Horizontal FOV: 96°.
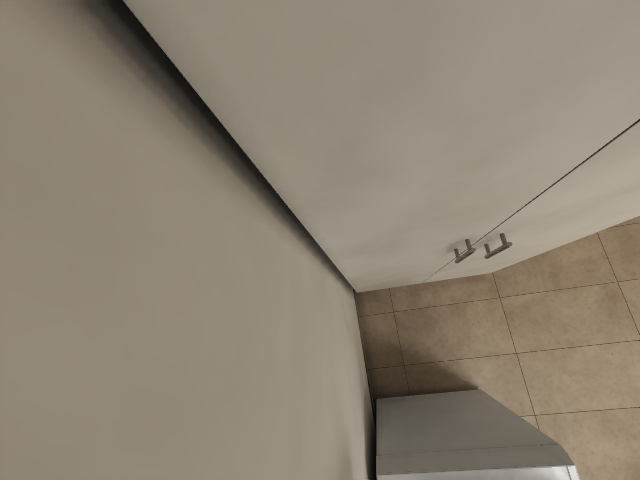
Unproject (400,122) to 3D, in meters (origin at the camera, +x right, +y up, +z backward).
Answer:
(0.068, 0.099, -0.243)

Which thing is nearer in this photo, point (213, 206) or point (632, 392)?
point (213, 206)

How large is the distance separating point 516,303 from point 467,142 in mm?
1712

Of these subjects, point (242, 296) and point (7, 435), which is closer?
point (7, 435)

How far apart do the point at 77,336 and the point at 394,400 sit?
1.725 meters

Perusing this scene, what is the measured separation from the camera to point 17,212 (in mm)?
96

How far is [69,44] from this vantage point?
12.6 centimetres

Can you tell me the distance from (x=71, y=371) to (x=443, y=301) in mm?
1821

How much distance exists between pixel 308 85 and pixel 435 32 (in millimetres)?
81

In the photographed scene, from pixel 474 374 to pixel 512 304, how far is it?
0.447 metres

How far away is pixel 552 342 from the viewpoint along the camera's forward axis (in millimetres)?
1548

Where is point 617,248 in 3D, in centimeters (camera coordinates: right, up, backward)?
(165.4, -4.7, -160.3)

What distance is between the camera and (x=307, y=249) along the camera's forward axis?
1.882 ft

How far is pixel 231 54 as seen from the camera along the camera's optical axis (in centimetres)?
16.5

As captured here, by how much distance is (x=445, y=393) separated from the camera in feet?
5.075

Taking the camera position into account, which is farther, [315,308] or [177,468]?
[315,308]

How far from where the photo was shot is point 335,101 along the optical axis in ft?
0.689

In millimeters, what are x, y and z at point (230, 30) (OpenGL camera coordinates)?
(-47, 110, -152)

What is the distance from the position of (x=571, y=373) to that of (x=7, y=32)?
83.96 inches

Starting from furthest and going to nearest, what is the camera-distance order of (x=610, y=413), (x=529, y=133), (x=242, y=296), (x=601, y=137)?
(x=610, y=413) → (x=601, y=137) → (x=529, y=133) → (x=242, y=296)

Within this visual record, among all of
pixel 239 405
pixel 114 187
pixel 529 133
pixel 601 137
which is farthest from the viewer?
pixel 601 137

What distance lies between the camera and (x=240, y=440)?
8.16 inches

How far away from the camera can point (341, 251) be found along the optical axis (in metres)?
0.662
